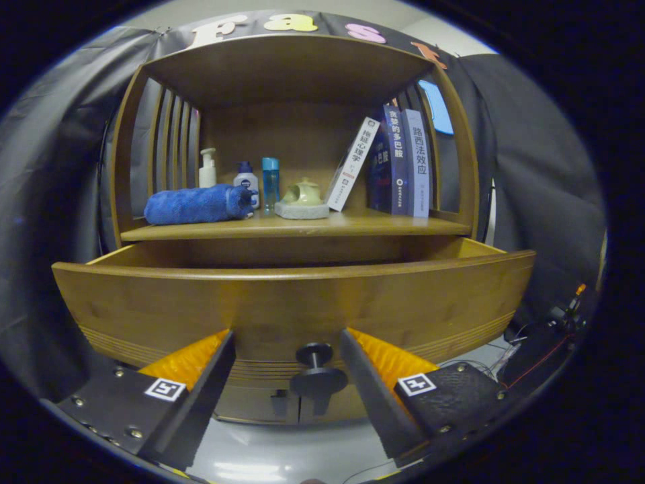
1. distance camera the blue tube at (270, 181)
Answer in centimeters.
49.7
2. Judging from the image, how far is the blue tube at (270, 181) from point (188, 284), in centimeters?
42.4
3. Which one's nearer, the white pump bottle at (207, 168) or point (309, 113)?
white pump bottle at (207, 168)
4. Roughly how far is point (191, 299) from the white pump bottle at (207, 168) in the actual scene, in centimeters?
46.3
